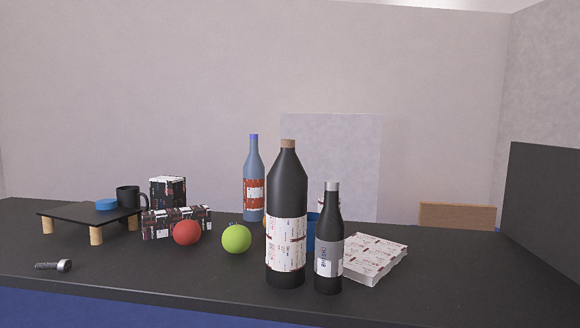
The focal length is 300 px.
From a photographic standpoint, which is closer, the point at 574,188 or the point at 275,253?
the point at 275,253

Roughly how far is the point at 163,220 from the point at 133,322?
1368mm

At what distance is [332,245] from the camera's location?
584 millimetres

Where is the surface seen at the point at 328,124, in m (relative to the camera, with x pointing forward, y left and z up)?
(2.588, -0.338, 0.344)

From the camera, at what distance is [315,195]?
2697 millimetres

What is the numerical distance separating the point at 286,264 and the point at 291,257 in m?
0.018

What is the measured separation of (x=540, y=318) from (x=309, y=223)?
493 millimetres

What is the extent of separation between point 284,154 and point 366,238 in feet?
1.321

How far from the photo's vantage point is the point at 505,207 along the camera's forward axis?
3.148 feet

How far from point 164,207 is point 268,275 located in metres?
0.500

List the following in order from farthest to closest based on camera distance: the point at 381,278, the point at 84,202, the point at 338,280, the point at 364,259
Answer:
the point at 84,202 > the point at 364,259 > the point at 381,278 > the point at 338,280

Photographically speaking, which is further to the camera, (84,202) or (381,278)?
(84,202)

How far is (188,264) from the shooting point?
0.719 meters

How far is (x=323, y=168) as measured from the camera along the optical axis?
8.695ft

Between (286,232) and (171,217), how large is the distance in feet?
1.463

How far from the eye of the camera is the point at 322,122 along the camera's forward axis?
2594mm

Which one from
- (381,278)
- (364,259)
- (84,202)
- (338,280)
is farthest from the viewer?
(84,202)

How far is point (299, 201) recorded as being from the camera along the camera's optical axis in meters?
0.599

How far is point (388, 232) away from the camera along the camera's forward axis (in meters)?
0.948

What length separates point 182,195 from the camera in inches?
39.16

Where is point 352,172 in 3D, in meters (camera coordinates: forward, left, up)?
(2.613, -0.553, -0.076)

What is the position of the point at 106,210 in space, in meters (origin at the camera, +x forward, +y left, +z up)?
(0.916, 0.569, -0.145)

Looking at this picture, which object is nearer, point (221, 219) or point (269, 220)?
point (269, 220)
